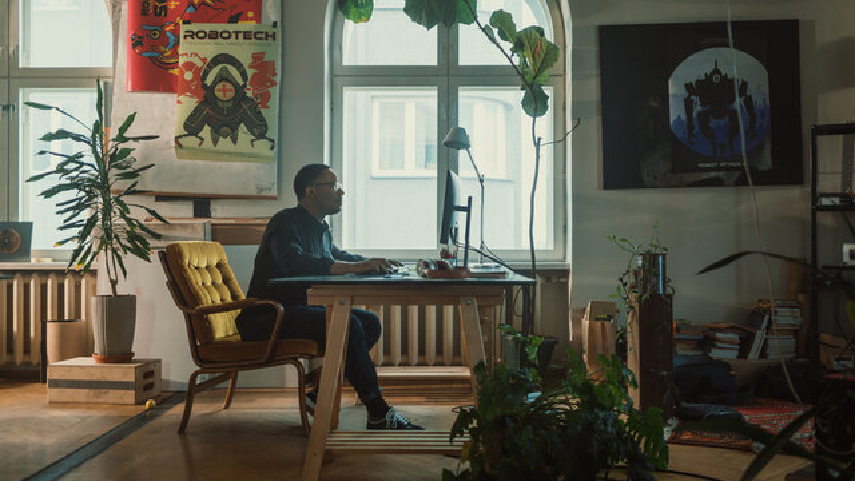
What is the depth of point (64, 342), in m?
3.811
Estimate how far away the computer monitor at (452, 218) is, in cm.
257.5
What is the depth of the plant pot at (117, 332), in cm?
347.7
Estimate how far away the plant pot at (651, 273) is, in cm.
281.6
